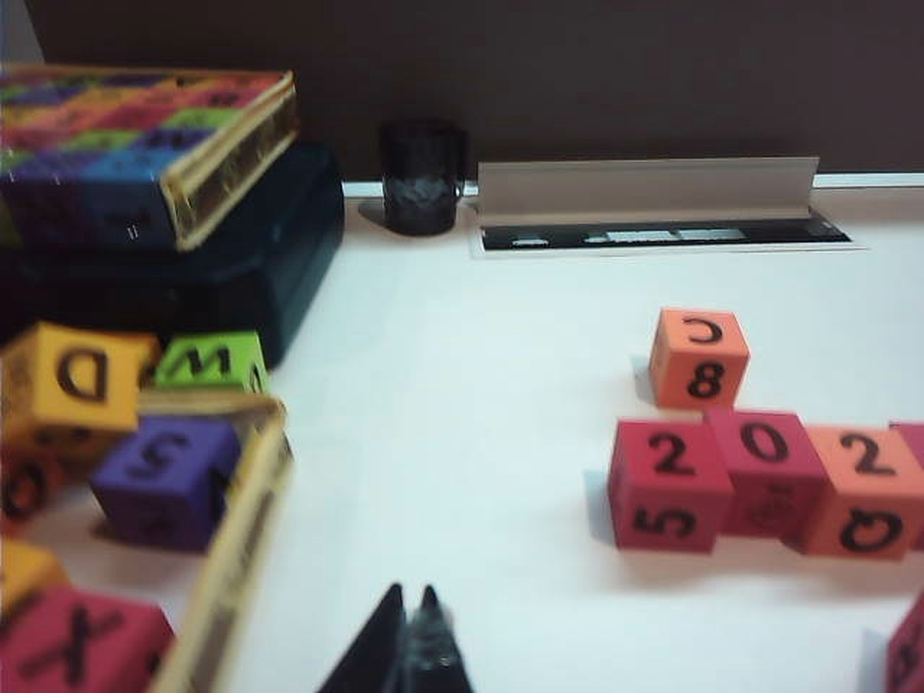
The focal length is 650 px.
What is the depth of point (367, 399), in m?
0.46
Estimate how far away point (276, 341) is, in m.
0.47
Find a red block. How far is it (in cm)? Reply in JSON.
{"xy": [669, 490], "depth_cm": 32.6}
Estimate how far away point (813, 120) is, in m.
0.72
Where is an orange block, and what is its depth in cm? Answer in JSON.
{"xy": [700, 354], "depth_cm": 42.3}
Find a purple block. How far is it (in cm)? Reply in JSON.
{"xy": [159, 484], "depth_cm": 32.0}
